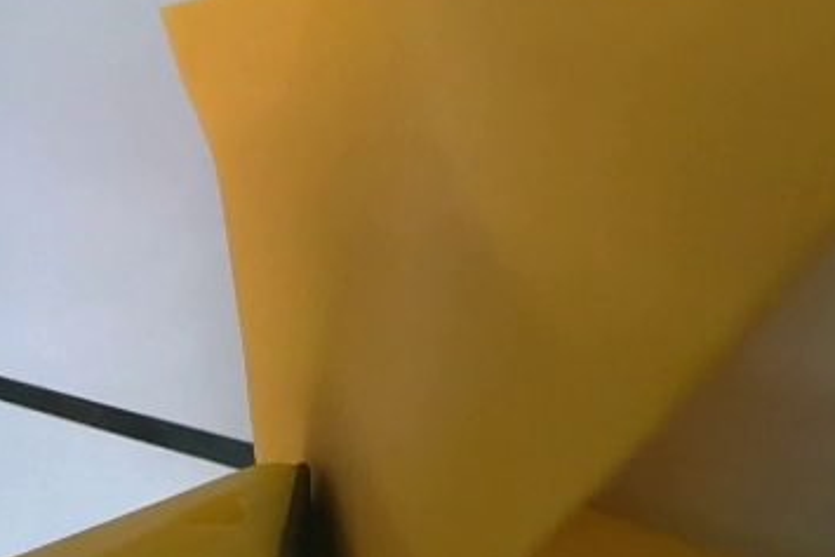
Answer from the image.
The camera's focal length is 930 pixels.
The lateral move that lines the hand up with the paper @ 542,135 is 1.4 centimetres to the right.
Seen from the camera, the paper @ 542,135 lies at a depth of 7.1 centimetres.
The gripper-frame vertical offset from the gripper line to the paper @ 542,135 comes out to 4.3 centimetres up.
